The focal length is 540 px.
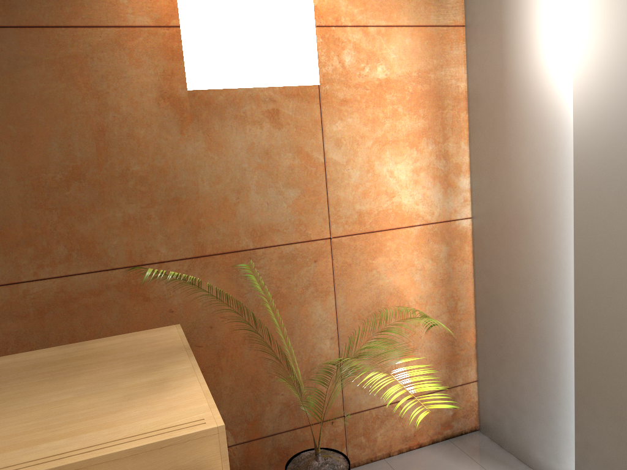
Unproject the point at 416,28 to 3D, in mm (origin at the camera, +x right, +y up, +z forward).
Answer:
(499, 1000, 2627)

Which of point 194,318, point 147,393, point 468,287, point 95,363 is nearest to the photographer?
point 147,393

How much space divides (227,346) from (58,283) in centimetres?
77

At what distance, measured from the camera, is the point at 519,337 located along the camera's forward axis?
2.63m

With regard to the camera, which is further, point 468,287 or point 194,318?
point 468,287

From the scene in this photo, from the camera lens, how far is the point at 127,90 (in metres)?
2.21

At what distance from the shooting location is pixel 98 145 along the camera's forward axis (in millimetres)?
2194

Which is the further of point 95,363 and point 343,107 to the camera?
point 343,107

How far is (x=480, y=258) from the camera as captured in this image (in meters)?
2.84

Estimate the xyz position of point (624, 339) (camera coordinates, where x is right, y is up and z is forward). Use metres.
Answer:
(1.12, -0.38, 1.95)

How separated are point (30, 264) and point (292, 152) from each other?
3.91ft

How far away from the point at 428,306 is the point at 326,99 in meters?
1.19

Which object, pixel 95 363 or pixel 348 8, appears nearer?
pixel 95 363

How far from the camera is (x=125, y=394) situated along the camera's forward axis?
1.71 metres

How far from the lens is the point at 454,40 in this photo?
2.71 metres

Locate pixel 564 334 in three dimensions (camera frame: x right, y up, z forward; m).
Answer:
(1.09, -0.43, 2.36)

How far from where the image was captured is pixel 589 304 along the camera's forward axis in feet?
6.73

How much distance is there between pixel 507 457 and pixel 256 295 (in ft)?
5.10

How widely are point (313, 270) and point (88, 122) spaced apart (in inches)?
46.1

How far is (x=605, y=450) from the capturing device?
209 cm

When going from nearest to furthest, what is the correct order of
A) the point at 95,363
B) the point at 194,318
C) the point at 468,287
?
the point at 95,363 → the point at 194,318 → the point at 468,287

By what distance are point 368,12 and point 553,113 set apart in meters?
0.95

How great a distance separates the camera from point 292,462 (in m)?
2.43
